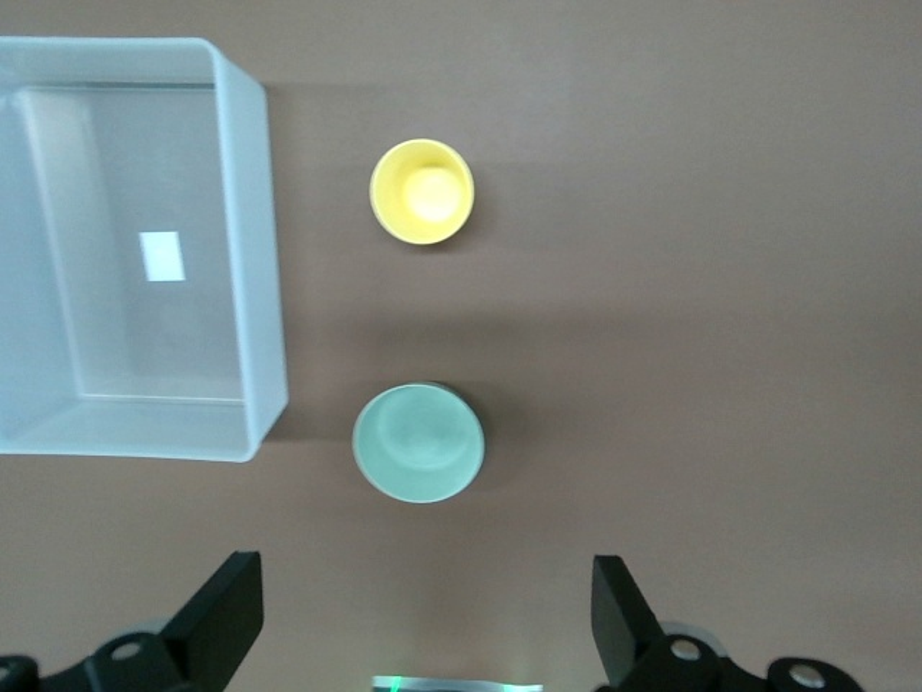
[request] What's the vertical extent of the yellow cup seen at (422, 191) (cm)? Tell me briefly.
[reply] I'd say 5.6 centimeters.
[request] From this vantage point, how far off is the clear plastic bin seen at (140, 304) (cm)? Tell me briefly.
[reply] Close to 54.1 centimeters.
